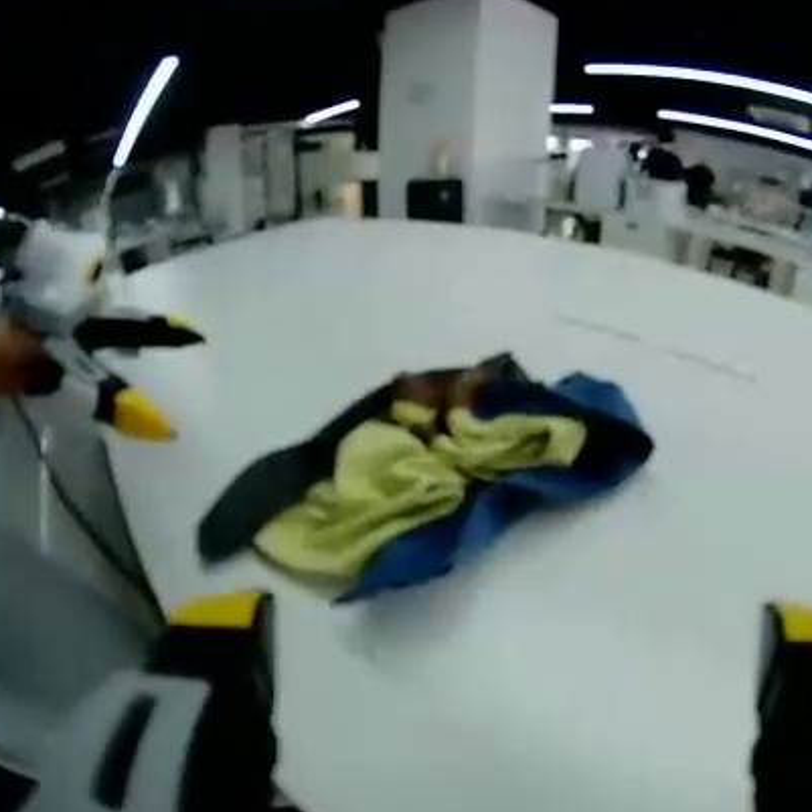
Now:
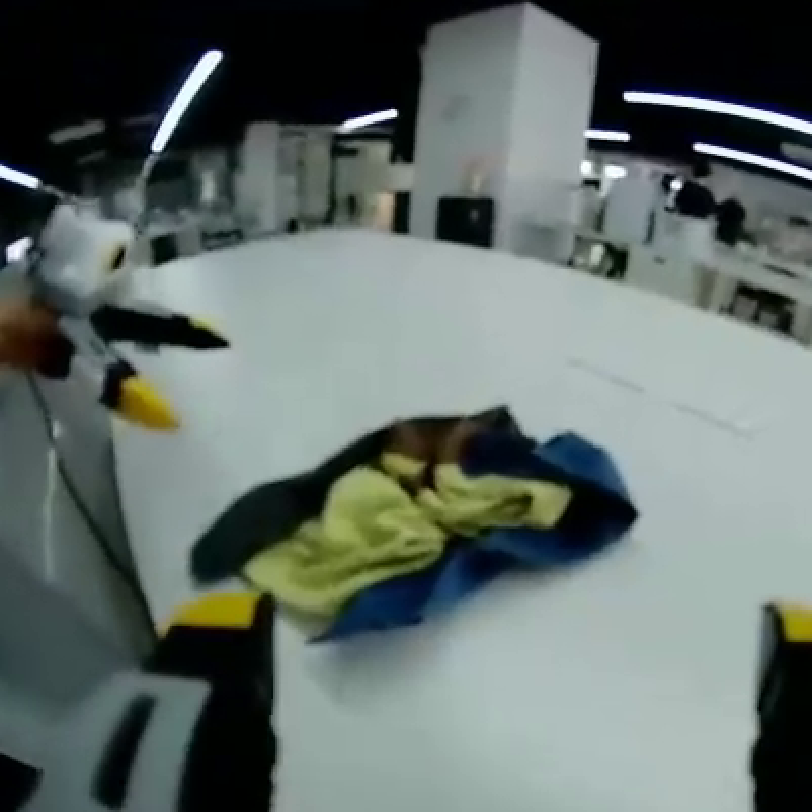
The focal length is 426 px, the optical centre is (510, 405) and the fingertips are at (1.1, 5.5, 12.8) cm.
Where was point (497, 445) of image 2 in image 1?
[507, 388]
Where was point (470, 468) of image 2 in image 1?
[483, 412]
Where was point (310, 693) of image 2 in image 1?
[337, 659]
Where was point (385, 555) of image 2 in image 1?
[405, 505]
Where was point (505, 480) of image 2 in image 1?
[521, 418]
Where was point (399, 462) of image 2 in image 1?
[411, 411]
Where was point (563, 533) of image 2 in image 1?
[581, 471]
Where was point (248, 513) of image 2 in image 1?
[254, 483]
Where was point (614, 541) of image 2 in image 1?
[632, 475]
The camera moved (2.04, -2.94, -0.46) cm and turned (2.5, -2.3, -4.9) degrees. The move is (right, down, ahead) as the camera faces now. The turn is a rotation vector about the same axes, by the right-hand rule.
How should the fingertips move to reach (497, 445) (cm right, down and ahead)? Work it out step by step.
Same point in image 1: (507, 388)
Lens distortion: small
Corrected for the turn = (507, 388) rotated by (-2.5, 2.3, 4.9) degrees = (525, 407)
Shift in y = 407 − 445 = -38 px
Pixels from centre = 407 − 405 = 2 px
Depth = (focal length × move down − pixels from centre × move ahead) / shift = (426 × (-2.94) − 2 × (-0.46)) / (-38) = (-1252.44 − (-0.92)) / (-38) = -1251.52 / (-38) = 32.9 cm
Right of the camera = (x − centre x) × depth / focal length = (497 − 510) × 32.9 / 426 = -1.0 cm
Down from the camera = (y − centre y) × depth / focal length = (445 − 405) × 32.9 / 426 = 3.1 cm
Offset = (right, down, depth) − fingertips = (-1.0, 3.1, 32.9) − (1.1, 5.5, 12.8) = (-2.1, -2.4, 20.1) cm
Between the fingers? no
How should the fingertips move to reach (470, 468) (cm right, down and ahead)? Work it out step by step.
Same point in image 1: (483, 412)
Lens distortion: small
Corrected for the turn = (483, 412) rotated by (-2.5, 2.3, 4.9) degrees = (499, 429)
Shift in y = 429 − 468 = -39 px
Pixels from centre = 429 − 405 = 24 px
Depth = (focal length × move down − pixels from centre × move ahead) / shift = (426 × (-2.94) − 24 × (-0.46)) / (-39) = (-1252.44 − (-11.04)) / (-39) = -1241.4 / (-39) = 31.8 cm
Right of the camera = (x − centre x) × depth / focal length = (470 − 510) × 31.8 / 426 = -3.0 cm
Down from the camera = (y − centre y) × depth / focal length = (468 − 405) × 31.8 / 426 = 4.7 cm
Offset = (right, down, depth) − fingertips = (-3.0, 4.7, 31.8) − (1.1, 5.5, 12.8) = (-4.1, -0.8, 19.0) cm
Between the fingers? no
